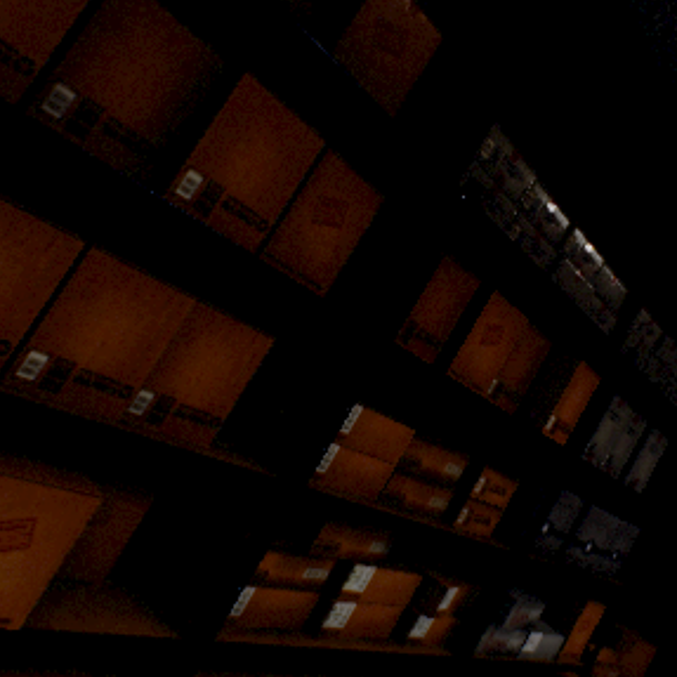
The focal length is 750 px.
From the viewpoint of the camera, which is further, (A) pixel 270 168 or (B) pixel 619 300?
(B) pixel 619 300

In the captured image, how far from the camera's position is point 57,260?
4.69ft

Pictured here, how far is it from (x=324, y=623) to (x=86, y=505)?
3.16ft

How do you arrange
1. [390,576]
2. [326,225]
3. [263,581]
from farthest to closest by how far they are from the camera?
[390,576] > [263,581] > [326,225]

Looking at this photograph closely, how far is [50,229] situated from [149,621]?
0.96 metres

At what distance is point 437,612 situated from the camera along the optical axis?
260 cm

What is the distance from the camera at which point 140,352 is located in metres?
1.59

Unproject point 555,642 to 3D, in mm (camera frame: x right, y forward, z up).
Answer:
(979, 3301, -1349)

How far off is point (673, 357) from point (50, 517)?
2566 millimetres

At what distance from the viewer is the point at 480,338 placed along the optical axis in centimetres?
221

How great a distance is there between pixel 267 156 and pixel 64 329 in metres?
0.49

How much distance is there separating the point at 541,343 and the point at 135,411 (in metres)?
1.37

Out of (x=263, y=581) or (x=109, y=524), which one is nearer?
(x=109, y=524)

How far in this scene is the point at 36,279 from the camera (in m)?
1.42

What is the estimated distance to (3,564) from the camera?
1539 mm

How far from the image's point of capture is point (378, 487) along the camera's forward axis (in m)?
2.22

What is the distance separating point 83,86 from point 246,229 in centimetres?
39

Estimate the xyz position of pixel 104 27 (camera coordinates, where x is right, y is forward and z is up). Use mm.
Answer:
(-372, 1330, 521)

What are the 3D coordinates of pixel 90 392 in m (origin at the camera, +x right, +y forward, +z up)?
(-0.45, 1.57, -0.10)

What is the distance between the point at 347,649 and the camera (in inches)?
90.4

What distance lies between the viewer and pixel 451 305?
7.01ft

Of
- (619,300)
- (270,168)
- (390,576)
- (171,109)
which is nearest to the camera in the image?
(171,109)

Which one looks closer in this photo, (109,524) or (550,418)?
(109,524)
